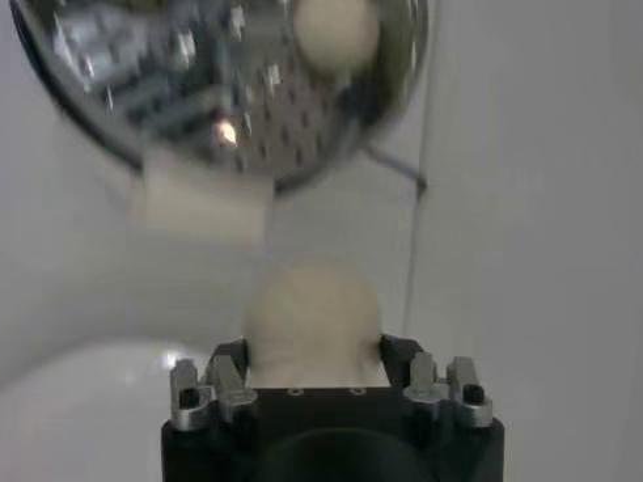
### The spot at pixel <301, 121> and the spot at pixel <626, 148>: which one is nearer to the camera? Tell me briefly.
I'd say the spot at pixel <301, 121>.

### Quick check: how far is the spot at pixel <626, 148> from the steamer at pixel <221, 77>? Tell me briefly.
Looks like 736 mm.

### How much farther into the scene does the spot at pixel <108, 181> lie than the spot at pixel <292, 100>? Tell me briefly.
It's 57 mm deeper.

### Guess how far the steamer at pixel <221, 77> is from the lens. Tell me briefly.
That's 346 mm.

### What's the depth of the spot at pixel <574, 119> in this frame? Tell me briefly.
721 mm, roughly.

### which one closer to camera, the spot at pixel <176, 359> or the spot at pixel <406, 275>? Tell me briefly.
Closer: the spot at pixel <176, 359>

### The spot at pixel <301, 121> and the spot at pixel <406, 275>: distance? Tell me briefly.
Straight line: 291 mm.

